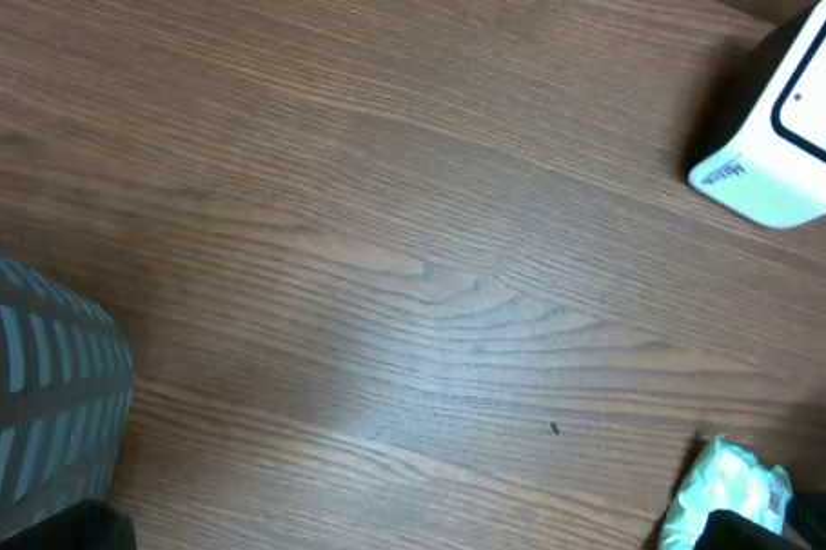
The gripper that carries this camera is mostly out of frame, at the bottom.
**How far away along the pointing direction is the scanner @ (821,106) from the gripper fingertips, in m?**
0.315 meters

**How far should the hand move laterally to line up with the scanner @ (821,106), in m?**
right: 0.256 meters

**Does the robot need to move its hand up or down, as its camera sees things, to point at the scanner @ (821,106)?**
up

